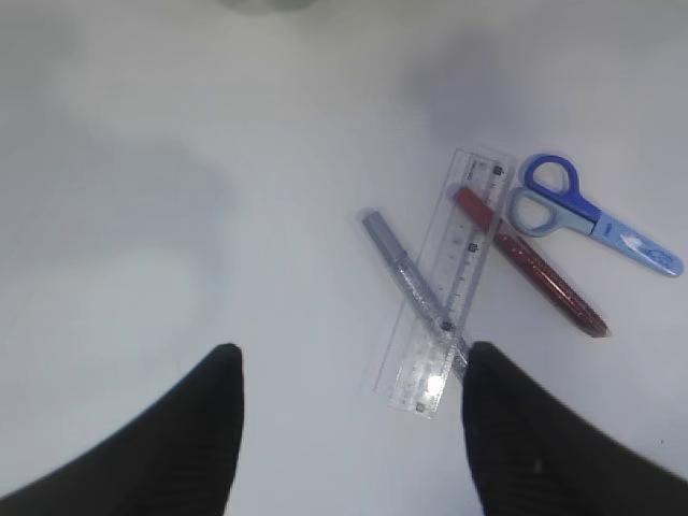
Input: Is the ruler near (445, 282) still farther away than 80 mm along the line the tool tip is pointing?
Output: yes
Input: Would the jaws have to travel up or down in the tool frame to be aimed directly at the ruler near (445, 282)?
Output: down
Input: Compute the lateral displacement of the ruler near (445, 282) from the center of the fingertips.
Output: right by 5.9 cm
